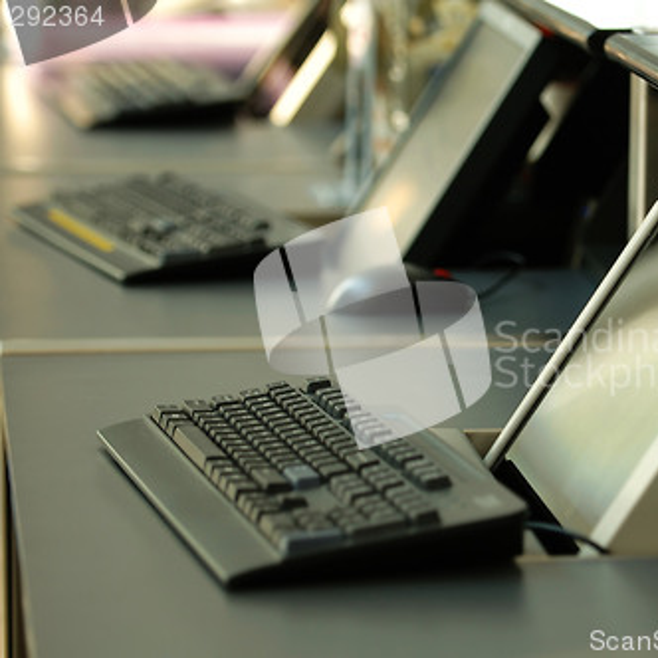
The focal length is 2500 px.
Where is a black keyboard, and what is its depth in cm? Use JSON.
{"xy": [310, 486], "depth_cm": 167.0}
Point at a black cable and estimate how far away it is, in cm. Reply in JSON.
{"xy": [567, 534], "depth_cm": 168.1}
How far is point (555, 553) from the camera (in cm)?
169.4
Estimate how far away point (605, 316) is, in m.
1.860
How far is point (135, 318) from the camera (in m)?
2.264
